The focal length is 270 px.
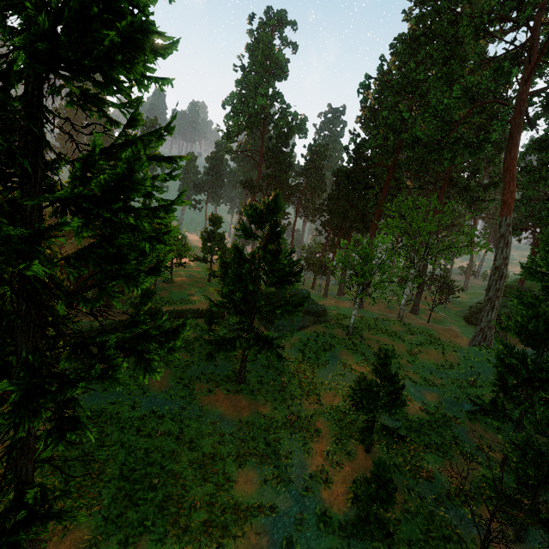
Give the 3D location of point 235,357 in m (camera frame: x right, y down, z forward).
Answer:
(-3.45, 7.32, 24.27)

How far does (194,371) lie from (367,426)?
42.2 feet

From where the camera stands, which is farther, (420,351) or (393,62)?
(393,62)

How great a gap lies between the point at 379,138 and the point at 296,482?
136 ft

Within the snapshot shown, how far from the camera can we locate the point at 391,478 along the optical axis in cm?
1102

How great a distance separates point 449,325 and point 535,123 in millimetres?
26230

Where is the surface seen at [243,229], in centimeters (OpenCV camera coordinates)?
(-194, -279, 1698)

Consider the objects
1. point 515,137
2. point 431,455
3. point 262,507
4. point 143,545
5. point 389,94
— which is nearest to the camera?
point 143,545

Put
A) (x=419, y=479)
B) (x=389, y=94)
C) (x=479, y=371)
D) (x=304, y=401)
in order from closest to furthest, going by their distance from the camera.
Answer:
1. (x=419, y=479)
2. (x=304, y=401)
3. (x=479, y=371)
4. (x=389, y=94)

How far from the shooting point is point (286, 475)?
14328mm

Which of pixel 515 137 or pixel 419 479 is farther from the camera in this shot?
pixel 515 137

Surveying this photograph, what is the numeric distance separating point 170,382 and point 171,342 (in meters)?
13.3

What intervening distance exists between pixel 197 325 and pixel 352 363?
16423mm

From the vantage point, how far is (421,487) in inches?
537

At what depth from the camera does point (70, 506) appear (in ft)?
37.2

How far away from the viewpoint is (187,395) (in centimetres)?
1859

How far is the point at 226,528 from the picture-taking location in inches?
468

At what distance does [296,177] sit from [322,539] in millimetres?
62503

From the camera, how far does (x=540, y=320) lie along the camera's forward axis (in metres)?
15.0

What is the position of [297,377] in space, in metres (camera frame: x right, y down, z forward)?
(1.83, 8.31, 22.08)

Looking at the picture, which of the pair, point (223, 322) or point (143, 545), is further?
point (223, 322)

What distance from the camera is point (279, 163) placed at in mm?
56594

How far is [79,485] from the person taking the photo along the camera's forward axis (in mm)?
12164
